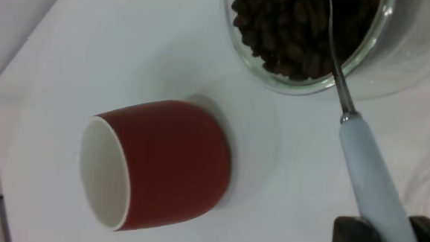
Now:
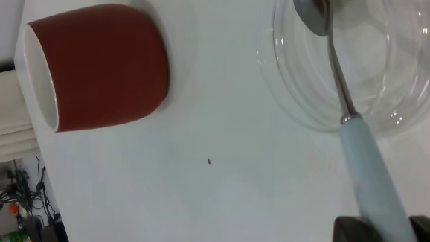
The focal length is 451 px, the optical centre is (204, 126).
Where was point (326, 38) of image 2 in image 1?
out of view
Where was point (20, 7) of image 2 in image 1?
[15, 48]
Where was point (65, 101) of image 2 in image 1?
[136, 205]
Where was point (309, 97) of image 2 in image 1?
out of view
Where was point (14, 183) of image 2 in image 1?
out of view
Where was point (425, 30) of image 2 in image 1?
out of view
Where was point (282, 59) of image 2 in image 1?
hidden
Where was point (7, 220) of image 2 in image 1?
out of view
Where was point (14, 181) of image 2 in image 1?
out of view
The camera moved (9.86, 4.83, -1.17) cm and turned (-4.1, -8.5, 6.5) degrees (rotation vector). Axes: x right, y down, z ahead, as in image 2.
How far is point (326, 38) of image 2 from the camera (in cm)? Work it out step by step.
Same point in image 1: out of view, so can't triangulate
Depth ≈ 20.4 cm
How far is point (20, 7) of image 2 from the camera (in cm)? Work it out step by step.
Same point in image 1: (15, 48)
Lens distortion: small
Without the rotation = (15, 48) rotated by (4.1, 8.5, -6.5) degrees = (79, 37)
Parallax in x = 79 − 20 = 59 px
Pixels from centre = 79 − 204 = -125 px
Depth = (focal length × move right − pixels from centre × move ahead) ÷ parallax = (451 × 9.86 − (-125) × (-1.17)) ÷ 59 = (4446.86 − 146.25) ÷ 59 = 4300.61 ÷ 59 = 72.9 cm
